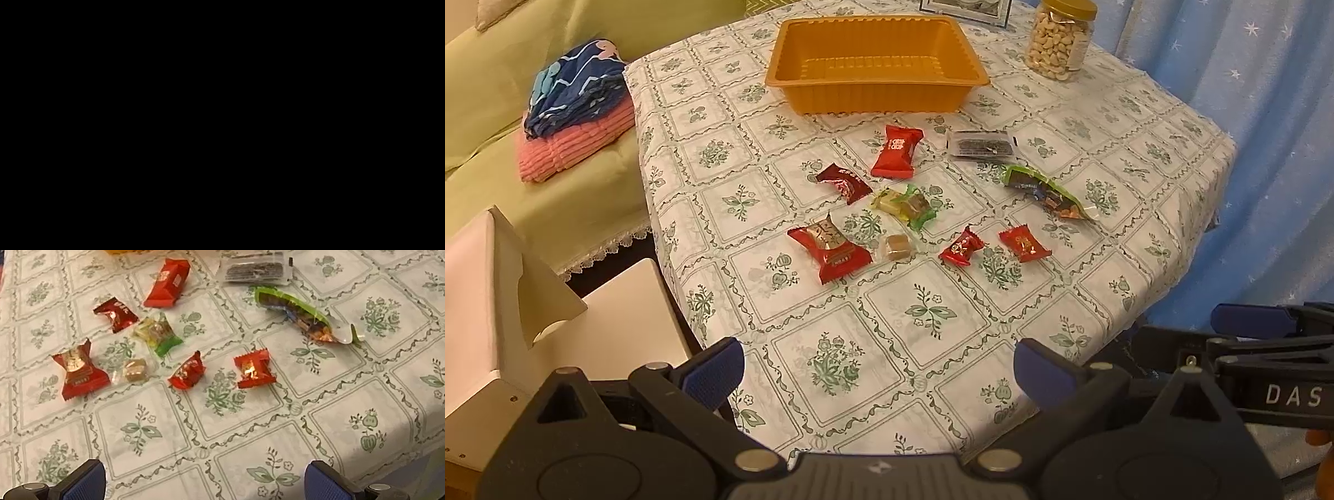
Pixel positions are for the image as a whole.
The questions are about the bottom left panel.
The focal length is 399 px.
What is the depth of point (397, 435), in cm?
30.3
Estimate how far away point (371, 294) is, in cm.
39.4
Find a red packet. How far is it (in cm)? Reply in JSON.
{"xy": [168, 281], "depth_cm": 44.8}
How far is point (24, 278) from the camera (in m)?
0.588
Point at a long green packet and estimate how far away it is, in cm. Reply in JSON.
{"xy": [305, 314], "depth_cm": 36.9}
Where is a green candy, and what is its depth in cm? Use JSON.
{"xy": [159, 334], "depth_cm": 40.6}
